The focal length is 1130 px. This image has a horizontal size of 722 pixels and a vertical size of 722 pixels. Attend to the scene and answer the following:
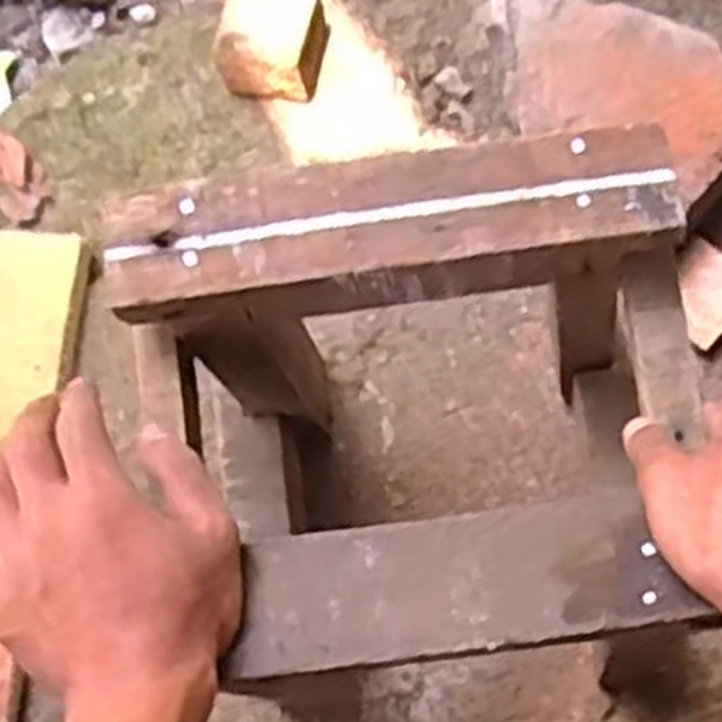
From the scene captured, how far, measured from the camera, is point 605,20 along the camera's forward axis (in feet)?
2.479

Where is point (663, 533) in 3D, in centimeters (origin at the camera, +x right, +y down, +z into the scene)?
(12.6, 7.1, 45.8)

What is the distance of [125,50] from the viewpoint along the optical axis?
2.961 feet

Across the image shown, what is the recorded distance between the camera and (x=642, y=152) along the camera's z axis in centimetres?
53.6

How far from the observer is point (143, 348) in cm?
58.1

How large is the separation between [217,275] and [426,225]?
99 mm

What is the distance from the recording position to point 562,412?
2.446ft

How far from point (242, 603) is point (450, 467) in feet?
0.923

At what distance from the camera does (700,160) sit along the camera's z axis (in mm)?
725

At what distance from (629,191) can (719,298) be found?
25.3cm

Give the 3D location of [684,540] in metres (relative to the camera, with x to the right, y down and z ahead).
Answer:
(0.132, 0.073, 0.447)

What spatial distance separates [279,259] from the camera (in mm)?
544

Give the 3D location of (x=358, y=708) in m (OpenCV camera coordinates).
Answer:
(-0.003, 0.221, 0.706)

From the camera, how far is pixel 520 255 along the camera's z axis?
21.10 inches

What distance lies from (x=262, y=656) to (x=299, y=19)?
0.501m

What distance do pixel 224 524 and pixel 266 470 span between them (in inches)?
8.17

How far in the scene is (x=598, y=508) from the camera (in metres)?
0.488
